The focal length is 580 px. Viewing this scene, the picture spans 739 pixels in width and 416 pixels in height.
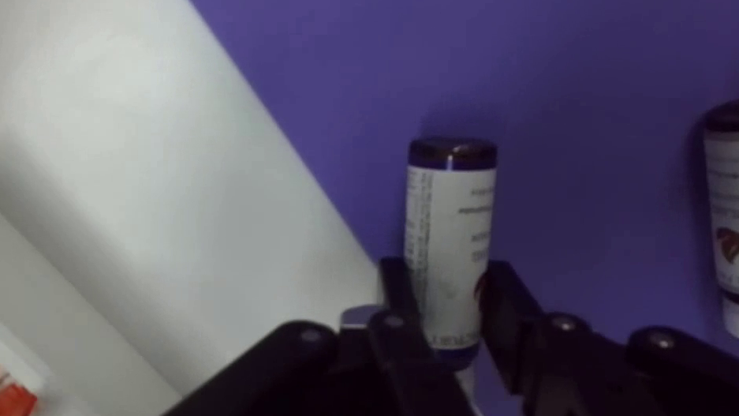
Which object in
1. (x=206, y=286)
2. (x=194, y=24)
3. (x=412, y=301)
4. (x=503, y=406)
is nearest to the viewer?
(x=412, y=301)

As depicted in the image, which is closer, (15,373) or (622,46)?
(15,373)

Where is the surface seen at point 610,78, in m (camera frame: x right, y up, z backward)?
(0.074, 0.040, -0.184)

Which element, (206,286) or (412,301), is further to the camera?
(206,286)

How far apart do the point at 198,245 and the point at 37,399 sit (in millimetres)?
62

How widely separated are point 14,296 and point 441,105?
13.5cm

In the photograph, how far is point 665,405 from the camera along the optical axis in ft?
0.392

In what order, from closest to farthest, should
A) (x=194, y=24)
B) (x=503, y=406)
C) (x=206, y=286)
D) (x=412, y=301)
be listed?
(x=412, y=301) → (x=194, y=24) → (x=206, y=286) → (x=503, y=406)

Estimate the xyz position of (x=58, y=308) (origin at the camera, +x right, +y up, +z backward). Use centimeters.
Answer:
(-9.3, -3.0, -16.7)

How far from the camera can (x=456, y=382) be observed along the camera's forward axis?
98mm

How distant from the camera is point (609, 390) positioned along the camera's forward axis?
98mm

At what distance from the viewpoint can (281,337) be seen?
0.385ft

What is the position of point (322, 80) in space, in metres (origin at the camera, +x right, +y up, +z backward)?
(-0.014, 0.038, -0.174)

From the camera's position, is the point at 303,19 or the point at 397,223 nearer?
the point at 303,19

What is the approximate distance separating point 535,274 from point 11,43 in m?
0.177

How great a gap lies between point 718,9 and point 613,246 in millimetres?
79

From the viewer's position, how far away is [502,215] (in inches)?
7.62

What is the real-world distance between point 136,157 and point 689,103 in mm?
174

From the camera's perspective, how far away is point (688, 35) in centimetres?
18.4

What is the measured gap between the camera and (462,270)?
160 millimetres

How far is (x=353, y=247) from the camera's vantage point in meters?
0.191

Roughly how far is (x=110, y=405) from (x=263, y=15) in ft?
0.398

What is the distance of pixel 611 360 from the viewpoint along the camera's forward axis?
0.356ft
